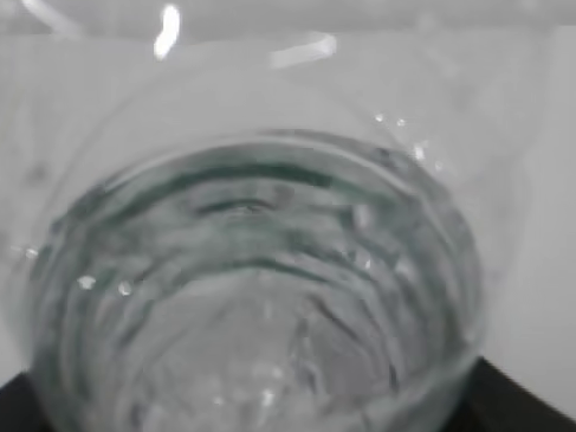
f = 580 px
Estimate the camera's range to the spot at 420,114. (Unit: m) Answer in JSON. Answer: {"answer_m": 0.277}
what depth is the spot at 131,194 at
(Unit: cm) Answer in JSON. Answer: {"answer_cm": 24.8}
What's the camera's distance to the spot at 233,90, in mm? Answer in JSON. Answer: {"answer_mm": 323}
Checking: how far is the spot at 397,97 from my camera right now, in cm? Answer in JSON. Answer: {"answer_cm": 29.4}
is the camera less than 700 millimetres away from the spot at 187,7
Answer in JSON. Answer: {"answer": true}
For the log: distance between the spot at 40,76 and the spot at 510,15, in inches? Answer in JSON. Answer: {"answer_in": 11.3}
